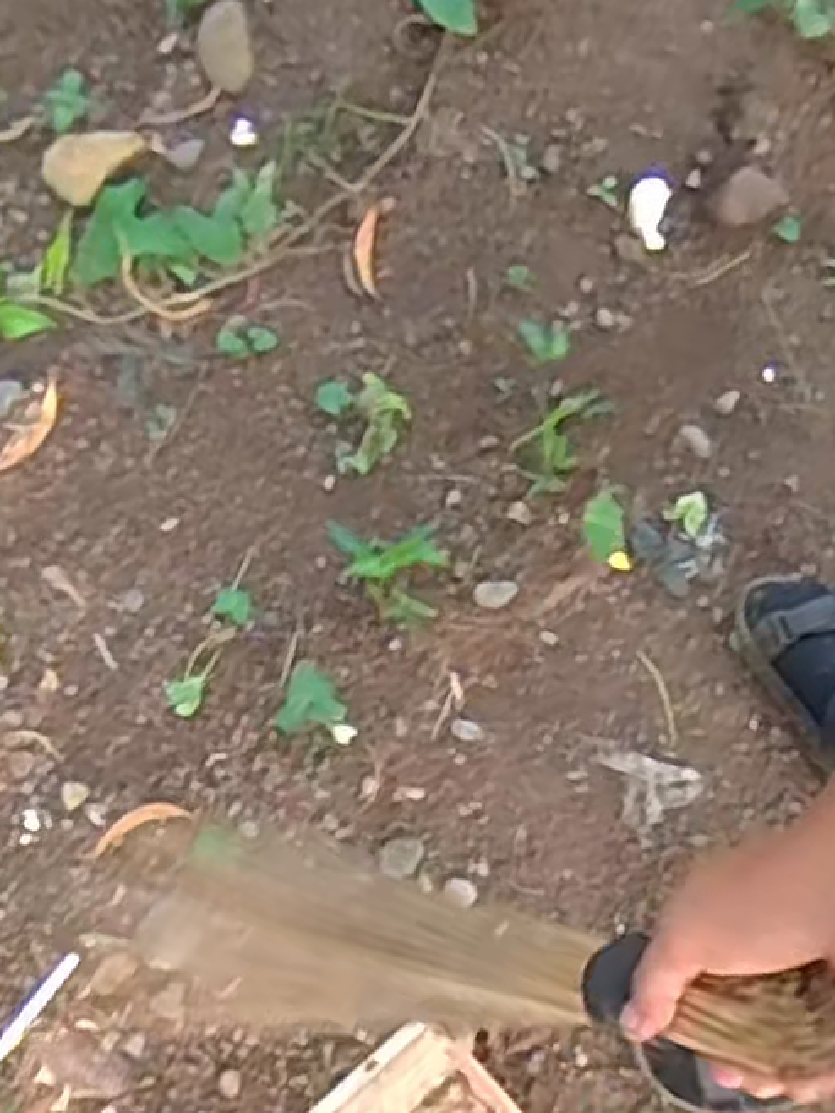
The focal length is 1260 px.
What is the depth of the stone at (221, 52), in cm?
131.6
